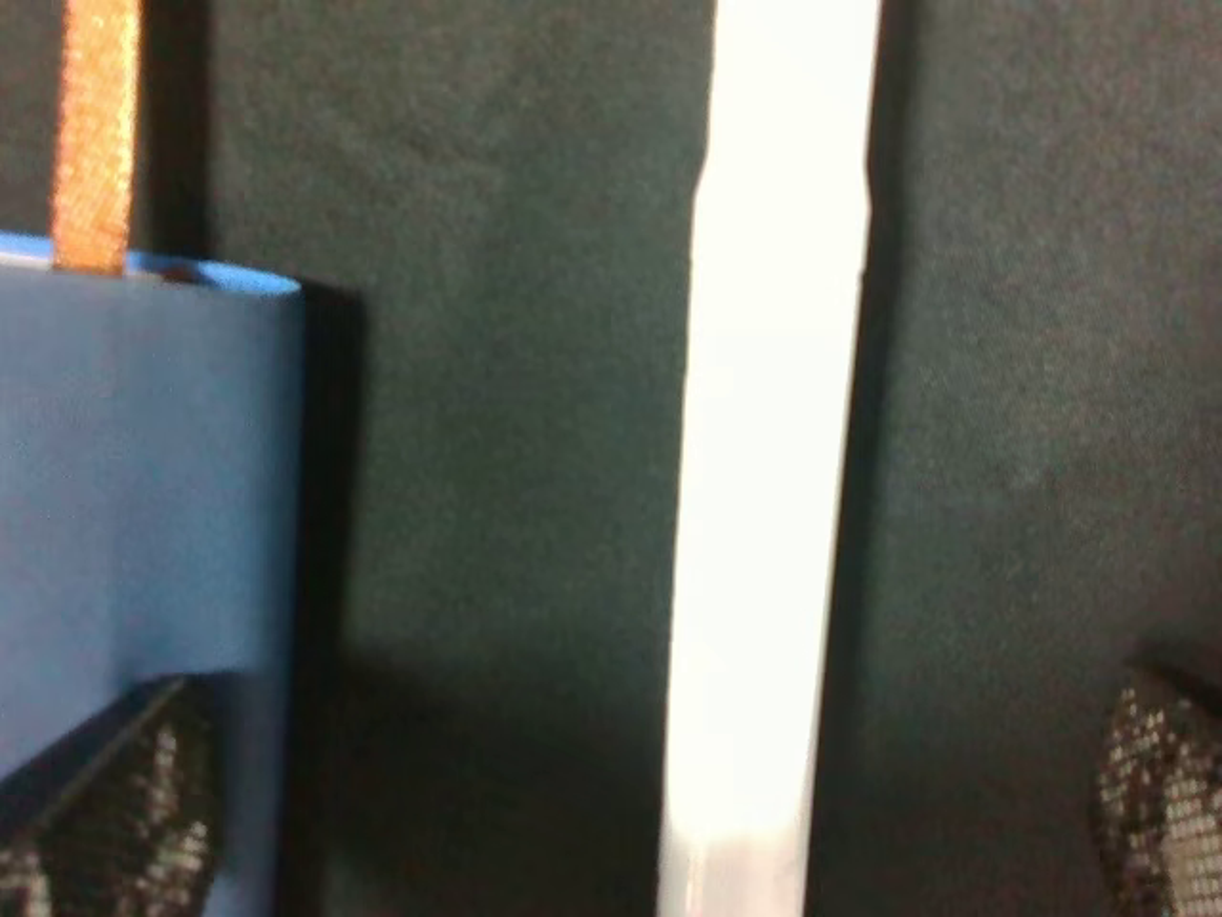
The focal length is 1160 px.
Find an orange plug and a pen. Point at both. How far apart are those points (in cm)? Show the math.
Orange plug: at (96, 136), depth ≈ 11.0 cm
Pen: at (764, 478), depth ≈ 11.8 cm
Gap across the image ≈ 7.1 cm
Depth gap = 11.8 − 11.0 = 0.8 cm
Distance = √(gap across the image² + depth gap²) = √(7.1² + 0.8²) = 7.1 cm
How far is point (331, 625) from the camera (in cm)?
13.4
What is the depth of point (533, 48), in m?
0.12
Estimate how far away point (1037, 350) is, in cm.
12.7
